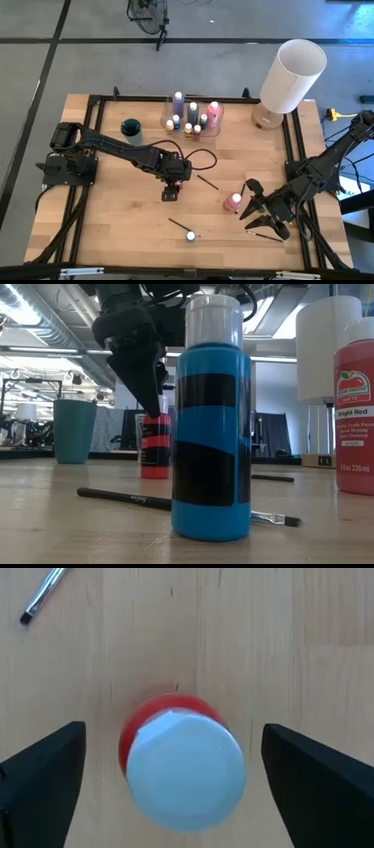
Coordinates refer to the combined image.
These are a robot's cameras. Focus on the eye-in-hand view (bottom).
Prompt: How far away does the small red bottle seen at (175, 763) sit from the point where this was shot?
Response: 80 millimetres or so.

